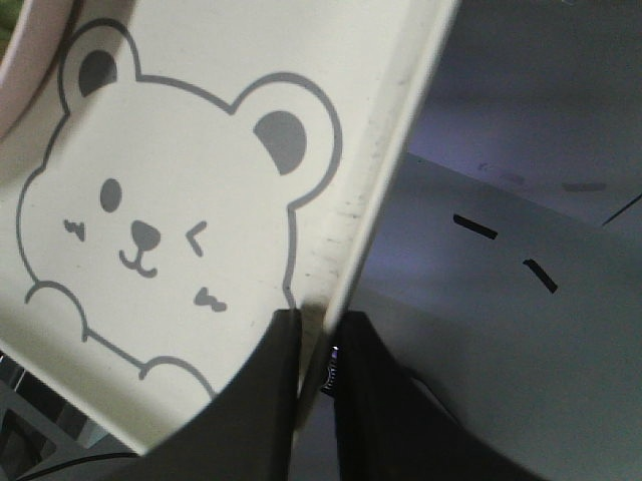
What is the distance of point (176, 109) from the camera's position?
5.43 inches

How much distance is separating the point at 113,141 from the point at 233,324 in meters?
0.066

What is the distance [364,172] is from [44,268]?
0.370ft

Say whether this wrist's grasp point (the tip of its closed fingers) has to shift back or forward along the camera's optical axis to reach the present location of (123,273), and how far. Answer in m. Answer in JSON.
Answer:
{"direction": "forward", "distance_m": 0.027}

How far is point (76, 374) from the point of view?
5.93 inches

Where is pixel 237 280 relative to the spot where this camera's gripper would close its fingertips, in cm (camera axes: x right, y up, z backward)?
(-2.3, 1.5, -1.1)

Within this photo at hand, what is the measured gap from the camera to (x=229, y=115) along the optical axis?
131mm

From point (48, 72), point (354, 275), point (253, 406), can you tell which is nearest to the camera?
point (253, 406)

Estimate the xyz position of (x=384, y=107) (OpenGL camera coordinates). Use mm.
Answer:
(15, 27, -117)

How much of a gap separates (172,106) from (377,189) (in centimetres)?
6.5

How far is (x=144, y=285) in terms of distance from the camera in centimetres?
14.5

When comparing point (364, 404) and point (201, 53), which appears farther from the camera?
point (201, 53)

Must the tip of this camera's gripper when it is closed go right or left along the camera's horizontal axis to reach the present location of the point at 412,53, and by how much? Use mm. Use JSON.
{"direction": "right", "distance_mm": 21}

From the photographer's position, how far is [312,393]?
106mm

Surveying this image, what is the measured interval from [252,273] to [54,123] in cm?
8.5

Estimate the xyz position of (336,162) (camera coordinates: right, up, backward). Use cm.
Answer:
(0.4, 1.5, -12.1)

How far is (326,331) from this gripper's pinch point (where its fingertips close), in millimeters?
16

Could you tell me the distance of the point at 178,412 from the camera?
141 mm

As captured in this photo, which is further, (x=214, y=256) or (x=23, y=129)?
(x=23, y=129)

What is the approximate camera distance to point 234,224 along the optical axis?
5.19 inches

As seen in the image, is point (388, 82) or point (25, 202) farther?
point (25, 202)

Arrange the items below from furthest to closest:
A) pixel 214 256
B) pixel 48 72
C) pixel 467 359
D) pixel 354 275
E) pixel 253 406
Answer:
pixel 467 359 → pixel 48 72 → pixel 214 256 → pixel 354 275 → pixel 253 406

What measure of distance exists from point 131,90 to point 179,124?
0.020m

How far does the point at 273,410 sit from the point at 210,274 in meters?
0.067

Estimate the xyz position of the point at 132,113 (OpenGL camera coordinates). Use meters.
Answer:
(-0.055, 0.032, -0.144)

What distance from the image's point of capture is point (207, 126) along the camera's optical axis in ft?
0.439

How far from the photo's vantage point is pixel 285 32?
0.410ft
